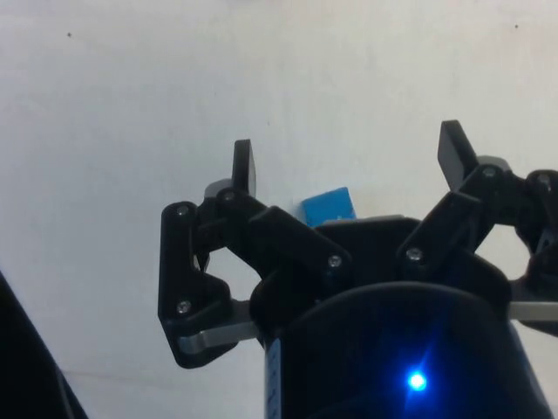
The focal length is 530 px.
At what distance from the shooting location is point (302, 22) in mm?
457

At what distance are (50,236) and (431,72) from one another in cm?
42.9

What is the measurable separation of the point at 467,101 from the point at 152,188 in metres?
0.33

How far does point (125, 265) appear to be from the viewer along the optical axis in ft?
2.02

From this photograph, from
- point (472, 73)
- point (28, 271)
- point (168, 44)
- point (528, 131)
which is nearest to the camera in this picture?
point (168, 44)

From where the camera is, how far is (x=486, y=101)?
51.4 centimetres

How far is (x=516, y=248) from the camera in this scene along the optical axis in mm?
640

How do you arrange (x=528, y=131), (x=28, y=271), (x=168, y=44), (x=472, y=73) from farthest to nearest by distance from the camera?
1. (x=28, y=271)
2. (x=528, y=131)
3. (x=472, y=73)
4. (x=168, y=44)

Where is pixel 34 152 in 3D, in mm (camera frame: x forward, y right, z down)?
(519, -239, -65)

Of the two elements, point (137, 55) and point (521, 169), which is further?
point (521, 169)

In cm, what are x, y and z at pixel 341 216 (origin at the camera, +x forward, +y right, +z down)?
(53.7, 6.1, -0.3)

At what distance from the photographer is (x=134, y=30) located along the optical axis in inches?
17.83

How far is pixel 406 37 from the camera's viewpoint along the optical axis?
18.52 inches

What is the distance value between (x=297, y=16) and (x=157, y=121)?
6.42 inches

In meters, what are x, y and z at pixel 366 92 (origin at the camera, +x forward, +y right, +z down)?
(0.501, 0.081, -0.119)

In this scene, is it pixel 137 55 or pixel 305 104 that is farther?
pixel 305 104

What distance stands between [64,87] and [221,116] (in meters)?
0.14

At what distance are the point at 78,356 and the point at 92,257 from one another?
18.1cm

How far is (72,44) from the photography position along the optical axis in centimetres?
45.8

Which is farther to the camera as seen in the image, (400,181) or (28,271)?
(28,271)

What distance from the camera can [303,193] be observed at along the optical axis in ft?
1.87

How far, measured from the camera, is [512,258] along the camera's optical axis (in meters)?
0.65

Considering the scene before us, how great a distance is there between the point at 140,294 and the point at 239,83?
11.82 inches
